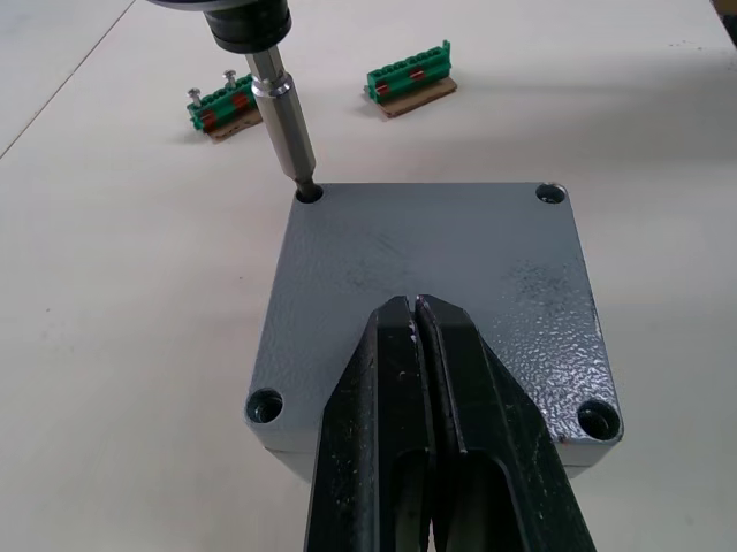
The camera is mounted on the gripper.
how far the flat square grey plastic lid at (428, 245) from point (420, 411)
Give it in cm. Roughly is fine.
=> roughly 6 centimeters
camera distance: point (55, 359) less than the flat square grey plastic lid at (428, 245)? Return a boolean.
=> False
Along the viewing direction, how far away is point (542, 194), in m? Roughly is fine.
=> The camera is 0.12 meters from point (542, 194).
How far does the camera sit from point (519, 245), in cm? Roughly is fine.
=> Close to 11 centimeters.
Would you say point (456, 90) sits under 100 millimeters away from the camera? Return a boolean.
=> False
